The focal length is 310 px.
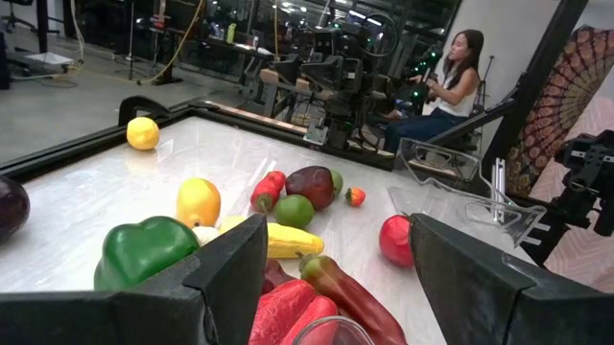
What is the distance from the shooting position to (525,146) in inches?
119.91

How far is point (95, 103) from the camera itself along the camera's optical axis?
3.083 meters

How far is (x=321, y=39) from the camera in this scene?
58.8 centimetres

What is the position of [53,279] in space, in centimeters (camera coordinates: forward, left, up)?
(25.9, 21.6, -8.7)

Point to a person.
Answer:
[451,71]

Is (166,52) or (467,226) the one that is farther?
(166,52)

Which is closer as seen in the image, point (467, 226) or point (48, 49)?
point (467, 226)

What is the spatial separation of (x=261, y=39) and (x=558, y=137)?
12.419ft

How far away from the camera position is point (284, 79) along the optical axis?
0.583m

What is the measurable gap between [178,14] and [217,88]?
1111mm

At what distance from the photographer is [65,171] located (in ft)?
1.336

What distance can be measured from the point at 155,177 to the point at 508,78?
5.449m

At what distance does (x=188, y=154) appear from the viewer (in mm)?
549

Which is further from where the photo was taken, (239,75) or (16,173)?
(239,75)

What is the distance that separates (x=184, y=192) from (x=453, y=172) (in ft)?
2.151

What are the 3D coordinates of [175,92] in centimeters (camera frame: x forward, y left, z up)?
(413.4, 180.5, 111.3)

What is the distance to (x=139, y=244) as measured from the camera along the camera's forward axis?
0.224m

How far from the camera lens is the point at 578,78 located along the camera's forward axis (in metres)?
2.704
